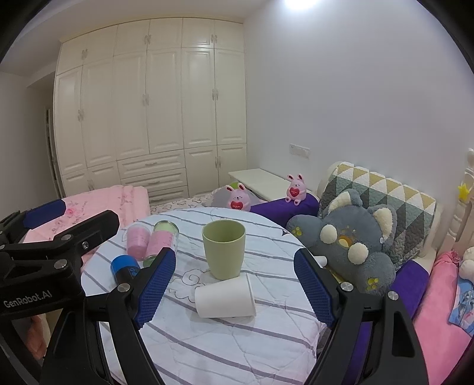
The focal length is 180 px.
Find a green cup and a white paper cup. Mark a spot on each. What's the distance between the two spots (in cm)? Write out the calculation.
Green cup: at (224, 235), depth ≈ 35.4 cm
White paper cup: at (231, 297), depth ≈ 23.4 cm
Difference in the image plane ≈ 7.1 cm
Depth difference = 35.4 - 23.4 = 12.0 cm
Straight-line distance = √(difference in the image plane² + depth difference²) = √(7.1² + 12.0²) = 13.9 cm
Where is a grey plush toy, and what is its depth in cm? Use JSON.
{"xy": [354, 237], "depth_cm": 64.1}
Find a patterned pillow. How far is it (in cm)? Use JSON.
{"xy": [367, 181], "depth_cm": 75.2}
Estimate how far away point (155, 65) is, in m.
1.427
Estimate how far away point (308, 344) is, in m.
0.194
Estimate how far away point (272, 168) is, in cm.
183.5
